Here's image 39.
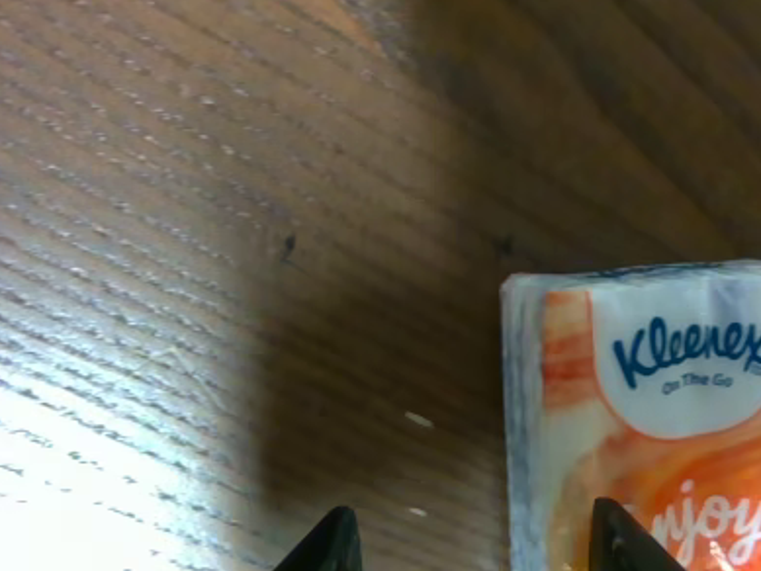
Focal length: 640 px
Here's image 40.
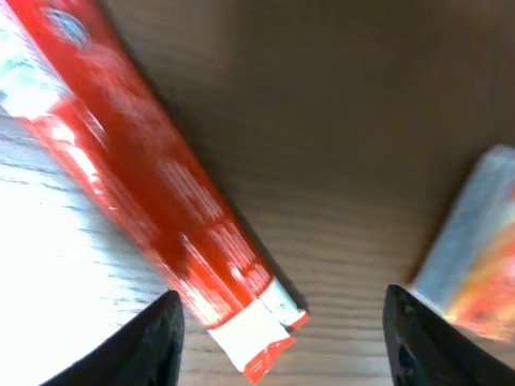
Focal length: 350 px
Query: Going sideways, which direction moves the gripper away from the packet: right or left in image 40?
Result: left
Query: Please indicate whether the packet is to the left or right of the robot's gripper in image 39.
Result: right
